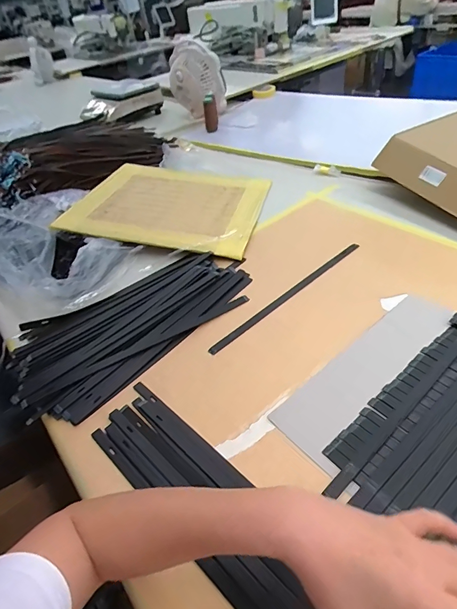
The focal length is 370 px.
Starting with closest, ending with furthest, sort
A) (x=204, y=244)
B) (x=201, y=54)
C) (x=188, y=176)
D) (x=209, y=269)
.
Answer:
(x=209, y=269), (x=204, y=244), (x=188, y=176), (x=201, y=54)

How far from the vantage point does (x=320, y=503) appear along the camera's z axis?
0.274 metres

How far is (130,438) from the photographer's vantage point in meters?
0.500

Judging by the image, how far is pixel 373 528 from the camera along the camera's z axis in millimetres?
258

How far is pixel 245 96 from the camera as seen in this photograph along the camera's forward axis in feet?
6.599

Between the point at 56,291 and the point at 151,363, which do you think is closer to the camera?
the point at 151,363

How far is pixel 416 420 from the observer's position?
0.479 m

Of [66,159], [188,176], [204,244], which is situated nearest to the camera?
[204,244]

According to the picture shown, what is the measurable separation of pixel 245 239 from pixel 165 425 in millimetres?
494

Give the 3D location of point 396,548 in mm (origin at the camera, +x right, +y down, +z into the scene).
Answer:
(112, 164, 248)

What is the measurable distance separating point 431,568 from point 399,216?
0.770 meters

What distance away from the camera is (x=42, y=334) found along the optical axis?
0.655 meters

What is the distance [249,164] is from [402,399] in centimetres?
100.4

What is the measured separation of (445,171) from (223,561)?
2.842 feet

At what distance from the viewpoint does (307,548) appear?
0.832 ft

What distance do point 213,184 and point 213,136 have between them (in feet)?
2.492

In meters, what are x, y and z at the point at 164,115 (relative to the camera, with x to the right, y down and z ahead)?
(-0.399, -1.184, 2.314)

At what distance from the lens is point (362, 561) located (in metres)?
0.241

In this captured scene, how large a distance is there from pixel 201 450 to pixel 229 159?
3.466 feet

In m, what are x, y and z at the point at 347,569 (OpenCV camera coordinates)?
(0.077, 0.173, 0.240)

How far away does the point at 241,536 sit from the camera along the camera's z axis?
277 millimetres

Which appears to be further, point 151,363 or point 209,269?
point 209,269

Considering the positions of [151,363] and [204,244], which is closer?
[151,363]
